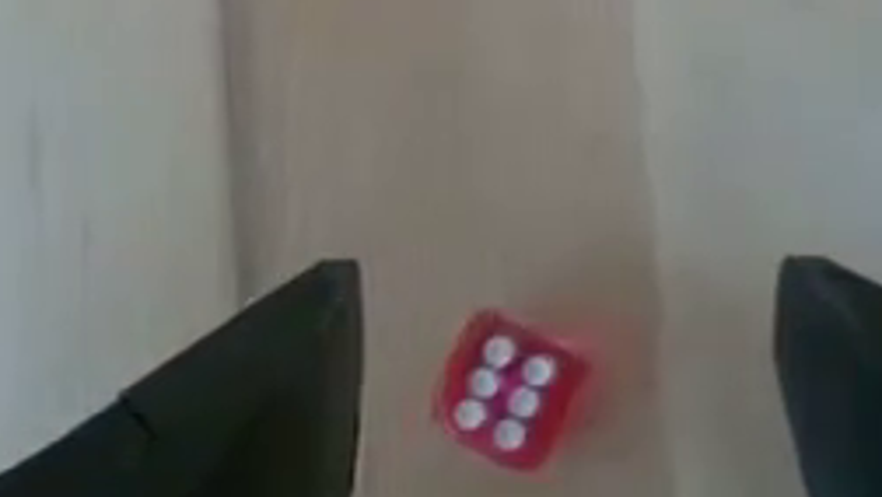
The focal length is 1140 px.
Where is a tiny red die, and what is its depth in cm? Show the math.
Position in the image: (516, 372)
Edges: (477, 452), (536, 333)
Apparent size = sqrt((536 - 477)^2 + (452 - 333)^2) = 133 px
Physical size: about 1.4 cm
Distance = focal length * physical size / apparent size = 1140 * 1.4 / 133 = 12.0 cm
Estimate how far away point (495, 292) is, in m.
0.134
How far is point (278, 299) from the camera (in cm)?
9.5
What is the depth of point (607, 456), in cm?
12.9
